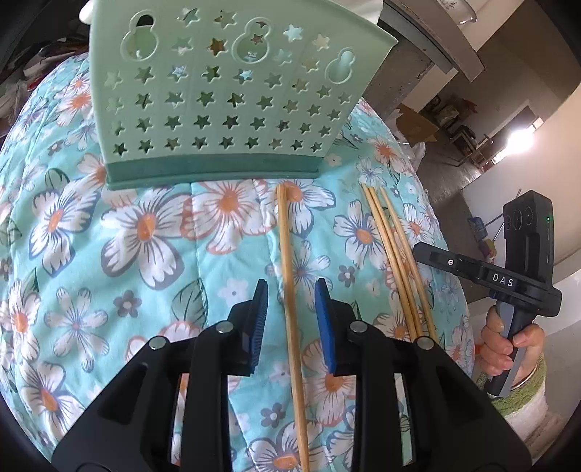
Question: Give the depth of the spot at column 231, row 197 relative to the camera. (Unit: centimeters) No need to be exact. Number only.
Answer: 16

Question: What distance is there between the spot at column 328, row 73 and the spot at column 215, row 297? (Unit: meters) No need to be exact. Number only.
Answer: 0.16

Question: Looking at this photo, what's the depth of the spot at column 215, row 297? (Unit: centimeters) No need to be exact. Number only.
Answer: 13

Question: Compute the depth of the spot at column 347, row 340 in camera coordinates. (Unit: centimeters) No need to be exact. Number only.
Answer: 7

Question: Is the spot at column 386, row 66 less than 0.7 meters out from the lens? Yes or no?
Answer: Yes

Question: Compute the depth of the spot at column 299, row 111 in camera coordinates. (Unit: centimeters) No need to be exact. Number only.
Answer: 14

